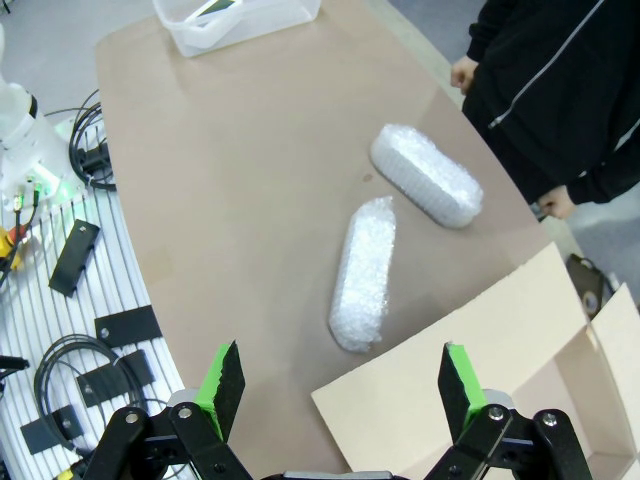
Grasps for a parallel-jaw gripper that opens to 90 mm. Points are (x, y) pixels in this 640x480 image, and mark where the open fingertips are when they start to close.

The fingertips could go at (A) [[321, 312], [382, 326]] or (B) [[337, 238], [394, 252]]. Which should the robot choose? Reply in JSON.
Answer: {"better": "B", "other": "off_balance"}

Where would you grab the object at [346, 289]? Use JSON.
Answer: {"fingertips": [[332, 262], [392, 274]]}

